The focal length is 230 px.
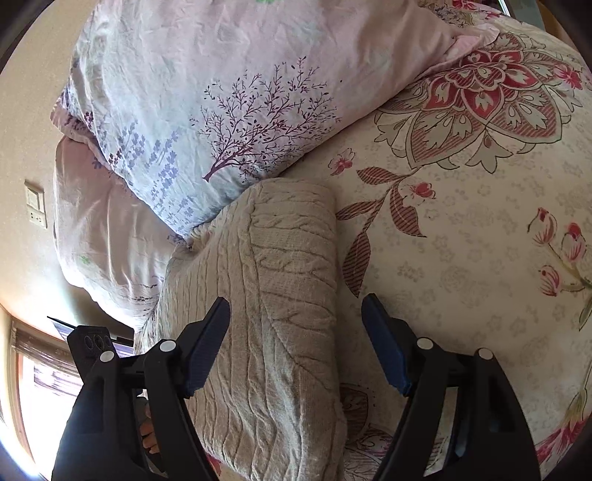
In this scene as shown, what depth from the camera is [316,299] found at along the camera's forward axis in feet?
0.381

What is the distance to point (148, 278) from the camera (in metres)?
0.373

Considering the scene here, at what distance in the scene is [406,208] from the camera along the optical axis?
122mm

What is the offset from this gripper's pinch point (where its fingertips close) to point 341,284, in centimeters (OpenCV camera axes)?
(2.7, -0.9, 0.9)

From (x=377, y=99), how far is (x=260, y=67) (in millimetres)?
92

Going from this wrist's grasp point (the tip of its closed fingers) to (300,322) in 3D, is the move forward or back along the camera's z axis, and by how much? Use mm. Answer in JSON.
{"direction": "back", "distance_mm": 19}

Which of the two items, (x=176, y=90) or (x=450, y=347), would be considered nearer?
(x=450, y=347)

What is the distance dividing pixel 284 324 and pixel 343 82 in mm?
161

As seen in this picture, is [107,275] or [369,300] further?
[107,275]

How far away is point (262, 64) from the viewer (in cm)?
12.5

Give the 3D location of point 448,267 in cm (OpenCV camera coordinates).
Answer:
(7.5, 1.3, 9.3)

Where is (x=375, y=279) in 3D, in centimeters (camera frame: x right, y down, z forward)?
(4.5, 2.2, 12.2)

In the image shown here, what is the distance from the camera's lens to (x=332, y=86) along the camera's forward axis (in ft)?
0.438

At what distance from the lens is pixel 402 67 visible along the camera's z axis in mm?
121

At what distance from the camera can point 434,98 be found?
125 mm

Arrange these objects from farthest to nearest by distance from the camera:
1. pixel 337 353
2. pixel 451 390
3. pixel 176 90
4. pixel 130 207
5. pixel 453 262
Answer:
pixel 130 207 → pixel 176 90 → pixel 337 353 → pixel 453 262 → pixel 451 390

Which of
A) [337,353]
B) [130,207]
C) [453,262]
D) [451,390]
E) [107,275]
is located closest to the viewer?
[451,390]

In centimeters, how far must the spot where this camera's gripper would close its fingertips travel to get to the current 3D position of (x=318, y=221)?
5.2

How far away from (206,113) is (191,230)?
164mm

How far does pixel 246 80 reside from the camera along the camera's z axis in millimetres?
136

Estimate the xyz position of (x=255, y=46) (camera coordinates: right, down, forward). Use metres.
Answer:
(-0.028, -0.138, 0.116)

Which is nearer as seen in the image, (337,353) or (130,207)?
(337,353)

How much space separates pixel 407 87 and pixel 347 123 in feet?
0.219

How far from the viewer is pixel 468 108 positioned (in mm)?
101

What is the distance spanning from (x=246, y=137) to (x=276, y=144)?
26mm

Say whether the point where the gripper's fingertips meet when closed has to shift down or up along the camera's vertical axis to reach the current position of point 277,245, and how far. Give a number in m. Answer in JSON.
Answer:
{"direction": "up", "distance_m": 0.034}

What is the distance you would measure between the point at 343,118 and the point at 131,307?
0.557 m
